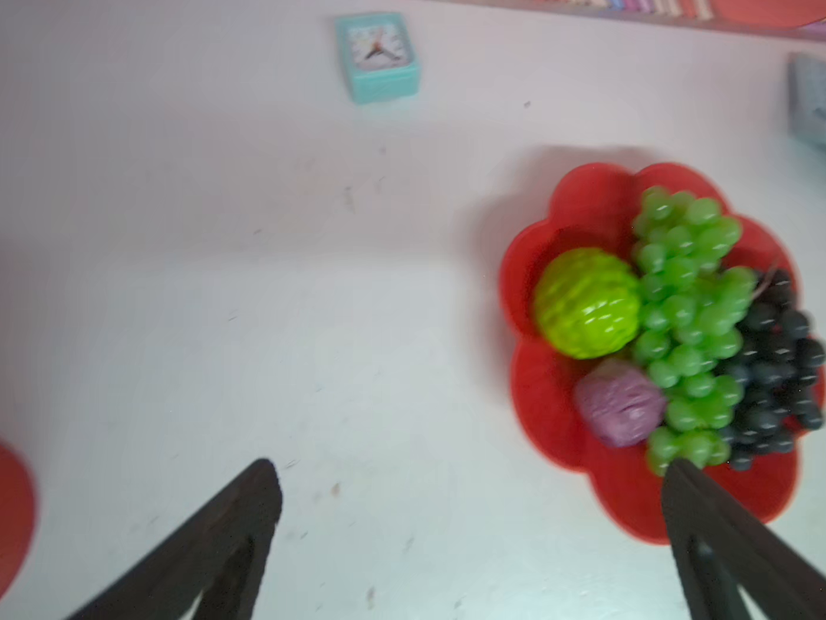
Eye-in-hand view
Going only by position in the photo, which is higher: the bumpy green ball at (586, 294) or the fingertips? The bumpy green ball at (586, 294).
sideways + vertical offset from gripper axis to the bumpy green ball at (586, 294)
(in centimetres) 8.2 cm to the right; 5.3 cm down.
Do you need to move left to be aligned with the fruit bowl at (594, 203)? No.
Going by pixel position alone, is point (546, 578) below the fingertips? Yes.
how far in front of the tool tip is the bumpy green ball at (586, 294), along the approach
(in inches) Around 6.7 in.
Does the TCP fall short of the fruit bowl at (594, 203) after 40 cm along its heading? No.
